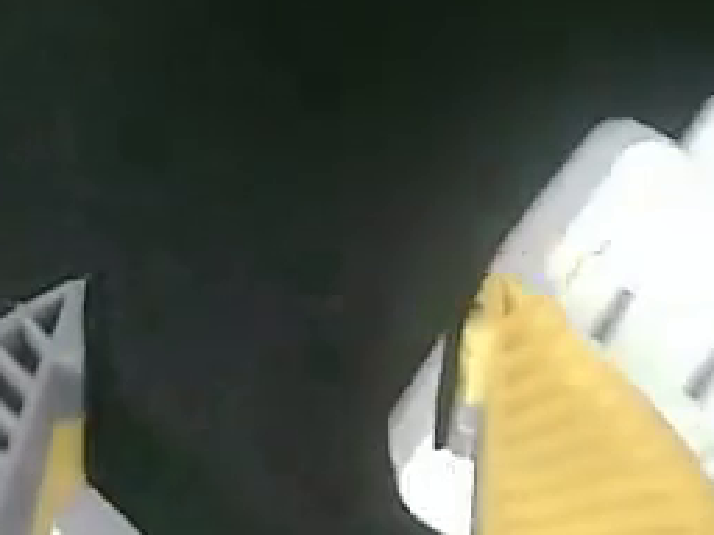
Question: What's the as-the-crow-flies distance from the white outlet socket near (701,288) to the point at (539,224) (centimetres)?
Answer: about 1.9 centimetres

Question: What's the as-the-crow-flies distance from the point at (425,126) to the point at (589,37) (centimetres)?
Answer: about 2.2 centimetres

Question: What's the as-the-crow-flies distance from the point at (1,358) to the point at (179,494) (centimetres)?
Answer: about 5.9 centimetres

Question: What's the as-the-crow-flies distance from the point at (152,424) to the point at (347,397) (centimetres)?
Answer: about 2.5 centimetres

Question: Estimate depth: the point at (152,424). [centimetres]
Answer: about 16.4 centimetres

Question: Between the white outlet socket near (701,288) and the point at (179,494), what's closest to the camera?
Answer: the white outlet socket near (701,288)

